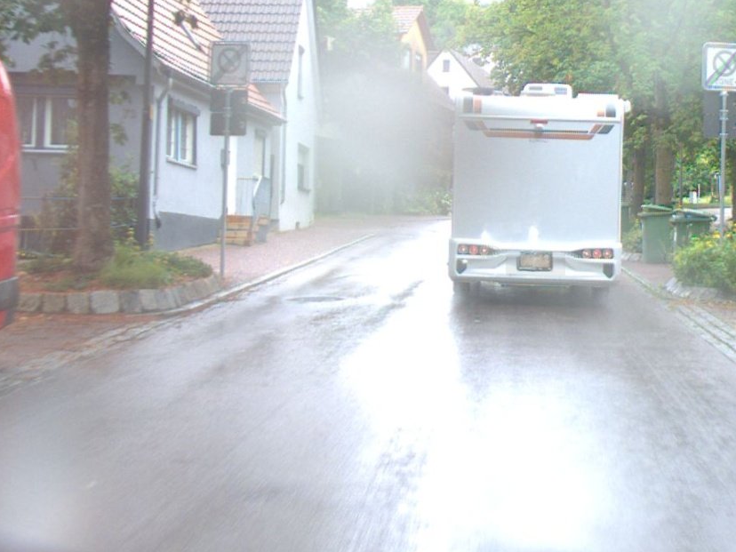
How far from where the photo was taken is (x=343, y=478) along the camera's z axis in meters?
7.58

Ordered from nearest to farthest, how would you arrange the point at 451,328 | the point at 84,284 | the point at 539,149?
the point at 451,328 → the point at 84,284 → the point at 539,149

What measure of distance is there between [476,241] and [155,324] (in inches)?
172

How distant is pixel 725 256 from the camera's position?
19.5 m

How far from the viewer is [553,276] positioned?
18006 millimetres

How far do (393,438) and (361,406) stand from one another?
103cm

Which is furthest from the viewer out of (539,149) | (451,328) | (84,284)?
(539,149)

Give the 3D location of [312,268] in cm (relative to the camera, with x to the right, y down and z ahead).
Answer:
(-98, -13, 2599)

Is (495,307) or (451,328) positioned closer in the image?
(451,328)

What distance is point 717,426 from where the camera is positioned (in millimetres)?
9192

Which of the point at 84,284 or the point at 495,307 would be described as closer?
the point at 84,284

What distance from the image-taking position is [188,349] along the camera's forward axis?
44.8 feet

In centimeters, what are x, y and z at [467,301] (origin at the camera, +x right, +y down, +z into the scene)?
(126, 31, 1836)

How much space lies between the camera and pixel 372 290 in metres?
20.4

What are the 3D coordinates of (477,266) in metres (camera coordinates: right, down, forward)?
(1.37, -0.11, 18.07)

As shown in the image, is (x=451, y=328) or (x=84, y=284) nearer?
(x=451, y=328)

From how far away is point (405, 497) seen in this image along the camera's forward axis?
716 cm

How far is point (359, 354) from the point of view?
12.9m

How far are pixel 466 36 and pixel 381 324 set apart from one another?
15.6m

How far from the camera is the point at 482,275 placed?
1805 centimetres

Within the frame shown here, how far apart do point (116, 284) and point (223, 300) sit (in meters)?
2.22

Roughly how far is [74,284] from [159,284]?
3.51 feet

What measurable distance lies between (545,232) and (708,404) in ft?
26.5
